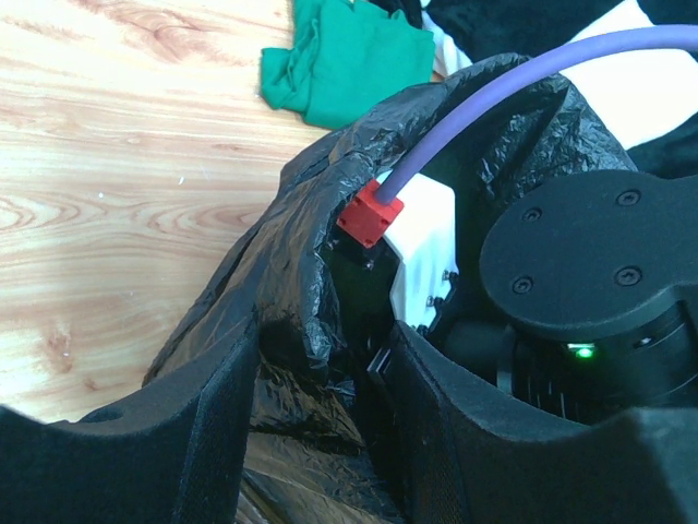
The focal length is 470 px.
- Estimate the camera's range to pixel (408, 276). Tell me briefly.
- I'd say 15.5 cm.
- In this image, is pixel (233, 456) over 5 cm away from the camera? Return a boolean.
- True
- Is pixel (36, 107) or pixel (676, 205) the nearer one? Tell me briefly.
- Going with pixel (676, 205).
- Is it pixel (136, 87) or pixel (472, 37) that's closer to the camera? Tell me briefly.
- Pixel (136, 87) is in front.
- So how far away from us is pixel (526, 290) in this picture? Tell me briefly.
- It's roughly 13.7 cm from the lens.
